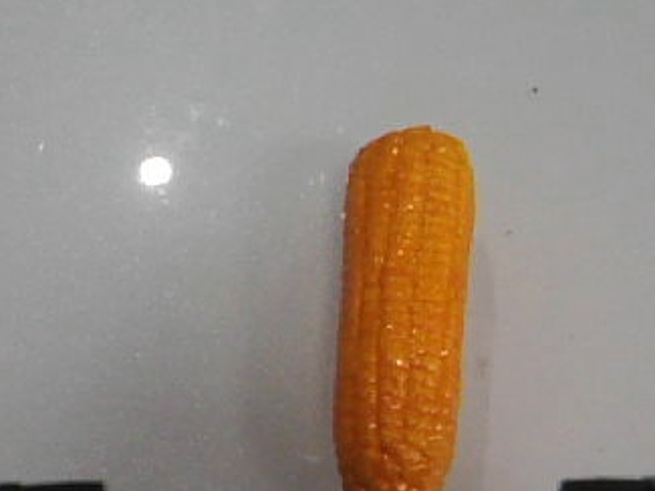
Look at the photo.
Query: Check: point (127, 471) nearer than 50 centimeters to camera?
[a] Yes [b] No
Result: [a] Yes
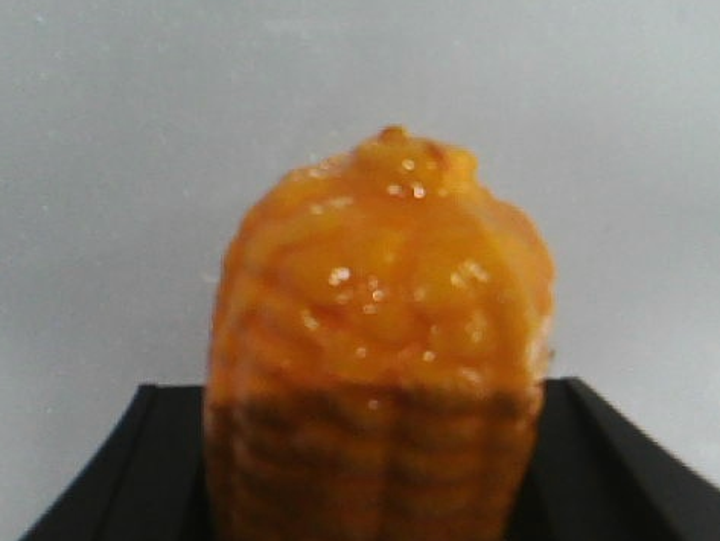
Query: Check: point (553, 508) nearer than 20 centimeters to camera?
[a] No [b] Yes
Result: [b] Yes
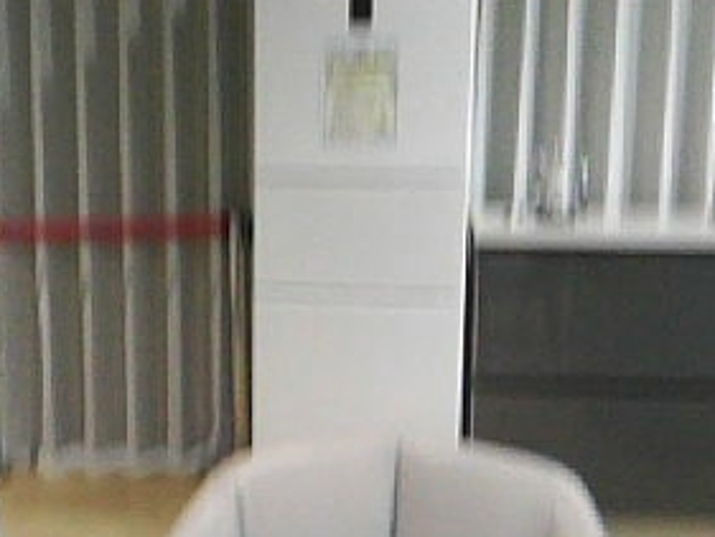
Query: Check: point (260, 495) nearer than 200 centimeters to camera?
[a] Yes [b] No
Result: [a] Yes
